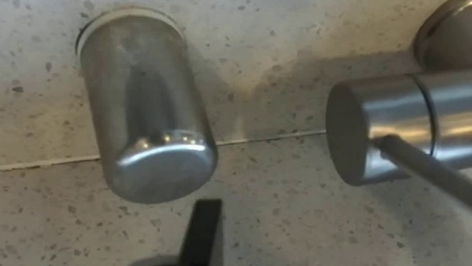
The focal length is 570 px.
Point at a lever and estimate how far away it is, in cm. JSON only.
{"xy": [453, 186], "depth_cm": 18.5}
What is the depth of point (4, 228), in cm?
25.9
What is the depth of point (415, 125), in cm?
22.8
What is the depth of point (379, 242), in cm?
28.8
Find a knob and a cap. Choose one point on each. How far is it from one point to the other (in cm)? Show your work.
Knob: at (387, 124), depth ≈ 22.6 cm
Cap: at (148, 113), depth ≈ 20.6 cm
Difference across the image ≈ 9.0 cm
Depth difference = 22.6 - 20.6 = 2.0 cm
Distance = √(difference across the image² + depth difference²) = √(9.0² + 2.0²) = 9.2 cm
